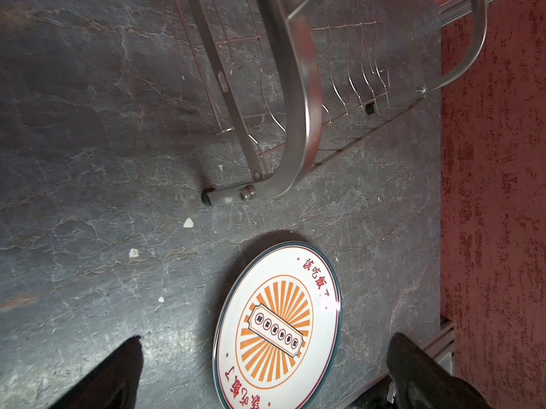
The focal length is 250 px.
For this image, determine the depth of the sunburst plate at 276,332. Answer in cm.

approximately 27.7 cm

For this image, determine the depth of the point at 427,52. Answer in cm.

approximately 56.0 cm

For this image, determine the depth of the point at 478,70. Answer in cm.

approximately 61.2 cm

